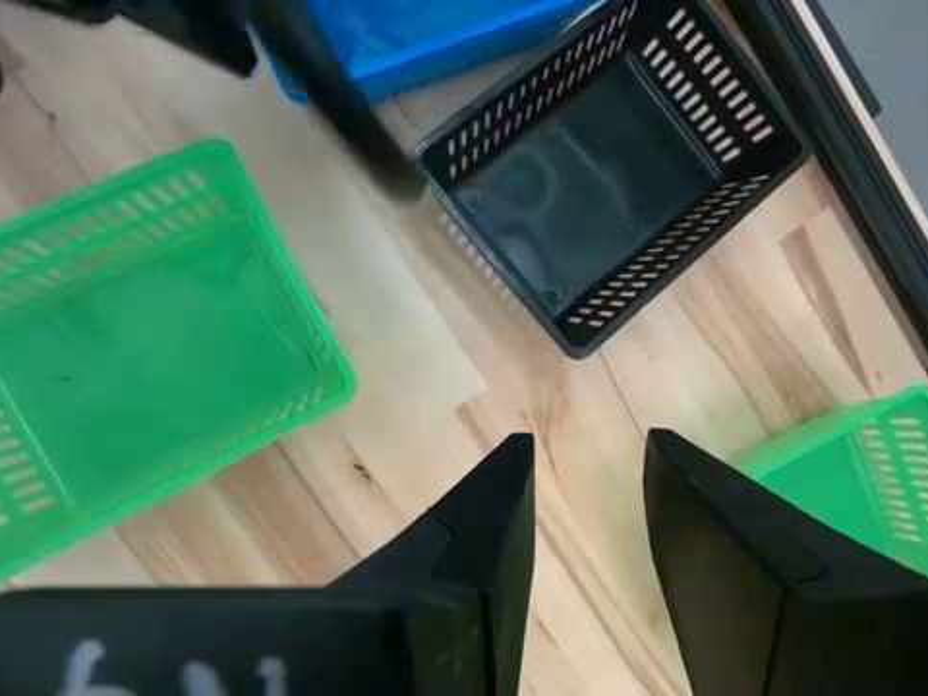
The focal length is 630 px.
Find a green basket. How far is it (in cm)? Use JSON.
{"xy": [122, 350], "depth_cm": 28.6}
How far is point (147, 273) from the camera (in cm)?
28.9
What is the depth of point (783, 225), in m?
0.359
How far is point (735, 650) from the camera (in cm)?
7.0
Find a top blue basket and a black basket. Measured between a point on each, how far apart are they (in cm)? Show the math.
Top blue basket: pixel (401, 31), depth ~ 32.0 cm
Black basket: pixel (604, 165), depth ~ 33.5 cm
Difference in the image plane ~ 12.4 cm
Depth difference = 33.5 - 32.0 = 1.5 cm
Distance = sqrt(difference in the image plane**2 + depth difference**2) = sqrt(12.4**2 + 1.5**2) = 12.5 cm
